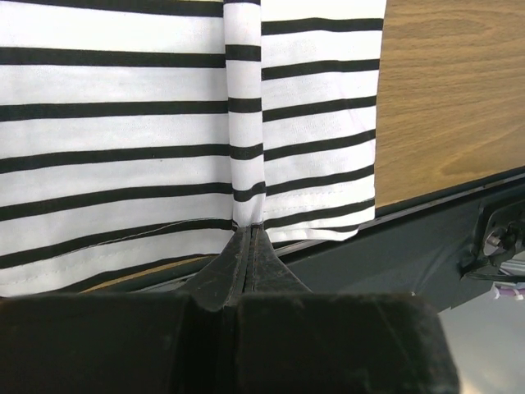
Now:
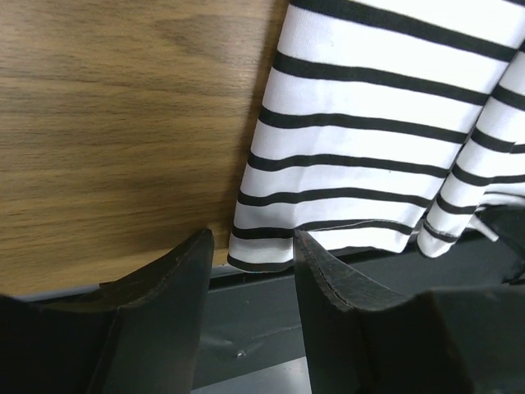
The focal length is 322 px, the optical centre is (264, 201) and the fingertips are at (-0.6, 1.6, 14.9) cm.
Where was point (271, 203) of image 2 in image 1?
[9, 220]
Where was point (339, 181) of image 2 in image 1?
[100, 182]
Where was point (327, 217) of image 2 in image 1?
[110, 228]
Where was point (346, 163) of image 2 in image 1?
[95, 160]
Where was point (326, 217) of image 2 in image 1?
[108, 227]
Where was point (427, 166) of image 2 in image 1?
[203, 145]
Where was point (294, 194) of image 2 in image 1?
[38, 205]
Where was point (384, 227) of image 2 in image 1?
[204, 227]
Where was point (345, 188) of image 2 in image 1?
[115, 189]
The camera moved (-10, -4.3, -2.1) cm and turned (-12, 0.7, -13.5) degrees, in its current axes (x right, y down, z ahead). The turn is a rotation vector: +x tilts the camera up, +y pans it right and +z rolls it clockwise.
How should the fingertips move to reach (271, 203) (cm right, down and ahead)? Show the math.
In image 1: (9, 220)
Lens distortion: small
Without the rotation = (9, 220) rotated by (12, -0.7, 13.5) degrees = (6, 89)
Parallax in x = 6 - 271 = -265 px
Pixels from centre = 6 - 264 = -258 px
Depth = (focal length * move right - pixels from centre * move ahead) / parallax = (322 * (-10) - (-258) * (-2.1)) / (-265) = (-3220 - 541.8) / (-265) = -3761.8 / (-265) = 14.2 cm
Right of the camera = (x - centre x) * depth / focal length = (271 - 264) * 14.2 / 322 = 0.3 cm
Down from the camera = (y - centre y) * depth / focal length = (203 - 201) * 14.2 / 322 = 0.1 cm
Offset = (right, down, depth) - fingertips = (0.3, 0.1, 14.2) - (-0.6, 1.6, 14.9) = (0.9, -1.5, -0.7) cm
If I closed now, would that point be between the fingertips? maybe
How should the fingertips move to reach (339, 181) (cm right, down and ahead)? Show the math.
In image 1: (100, 182)
Lens distortion: small
Without the rotation = (100, 182) rotated by (12, -0.7, 13.5) degrees = (105, 72)
Parallax in x = 105 - 339 = -234 px
Pixels from centre = 105 - 264 = -159 px
Depth = (focal length * move right - pixels from centre * move ahead) / parallax = (322 * (-10) - (-159) * (-2.1)) / (-234) = (-3220 - 333.9) / (-234) = -3553.9 / (-234) = 15.2 cm
Right of the camera = (x - centre x) * depth / focal length = (339 - 264) * 15.2 / 322 = 3.5 cm
Down from the camera = (y - centre y) * depth / focal length = (181 - 201) * 15.2 / 322 = -0.9 cm
Offset = (right, down, depth) - fingertips = (3.5, -0.9, 15.2) - (-0.6, 1.6, 14.9) = (4.1, -2.5, 0.3) cm
If I closed now, would that point be between the fingertips? no
